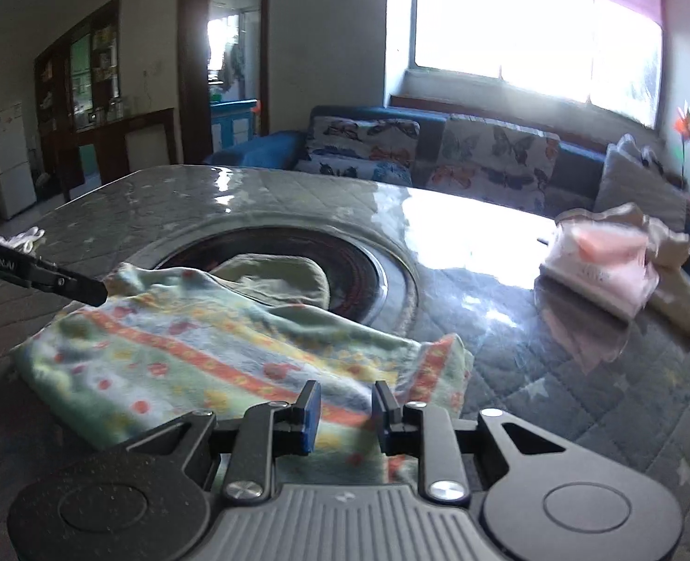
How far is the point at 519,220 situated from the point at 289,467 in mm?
476

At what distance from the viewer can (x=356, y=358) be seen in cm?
20.4

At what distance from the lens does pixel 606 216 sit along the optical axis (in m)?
0.403

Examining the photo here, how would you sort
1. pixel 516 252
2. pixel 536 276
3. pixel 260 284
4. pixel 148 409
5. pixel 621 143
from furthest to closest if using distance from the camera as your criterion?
pixel 621 143
pixel 516 252
pixel 536 276
pixel 260 284
pixel 148 409

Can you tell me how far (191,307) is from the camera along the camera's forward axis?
0.233 meters

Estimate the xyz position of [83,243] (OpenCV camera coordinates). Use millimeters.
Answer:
(-368, -60, 384)

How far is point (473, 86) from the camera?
2045mm

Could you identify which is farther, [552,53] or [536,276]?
[552,53]

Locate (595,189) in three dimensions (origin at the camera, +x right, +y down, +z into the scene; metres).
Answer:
(1.332, -0.513, 1.452)

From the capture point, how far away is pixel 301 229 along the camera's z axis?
406 millimetres

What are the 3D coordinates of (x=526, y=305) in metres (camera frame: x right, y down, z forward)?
(0.166, 0.021, 0.285)

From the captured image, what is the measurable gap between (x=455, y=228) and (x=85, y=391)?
1.371 feet

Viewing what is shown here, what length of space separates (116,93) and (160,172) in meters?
3.065

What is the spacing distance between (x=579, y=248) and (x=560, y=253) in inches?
0.87

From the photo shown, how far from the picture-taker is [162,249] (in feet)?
1.186

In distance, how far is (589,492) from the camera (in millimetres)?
44

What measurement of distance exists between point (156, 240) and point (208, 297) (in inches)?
7.59

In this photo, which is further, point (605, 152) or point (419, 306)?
point (605, 152)

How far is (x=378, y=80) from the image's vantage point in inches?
70.35

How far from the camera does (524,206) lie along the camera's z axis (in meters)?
1.520

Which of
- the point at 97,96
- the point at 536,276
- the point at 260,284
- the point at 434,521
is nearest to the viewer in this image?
the point at 434,521

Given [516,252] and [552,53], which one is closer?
[516,252]

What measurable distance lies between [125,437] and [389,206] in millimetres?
428
